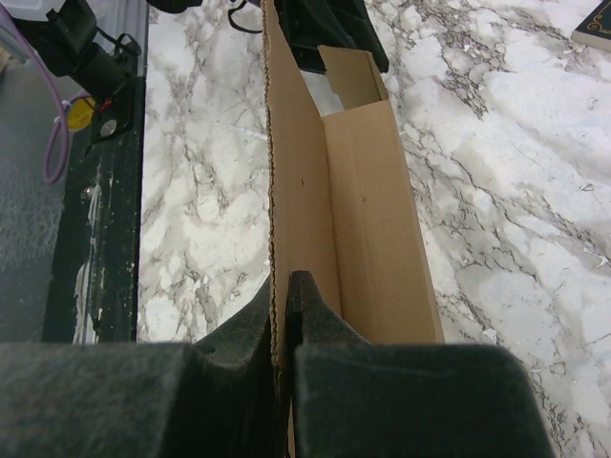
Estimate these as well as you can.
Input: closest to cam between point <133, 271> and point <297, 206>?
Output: point <297, 206>
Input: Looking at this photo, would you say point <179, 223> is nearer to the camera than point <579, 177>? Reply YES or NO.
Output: NO
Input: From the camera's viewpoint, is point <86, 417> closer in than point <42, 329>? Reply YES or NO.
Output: YES
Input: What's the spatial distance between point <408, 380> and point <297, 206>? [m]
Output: 0.124
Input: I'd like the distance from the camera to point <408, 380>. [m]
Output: 0.032
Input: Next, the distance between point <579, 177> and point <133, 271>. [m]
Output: 0.429
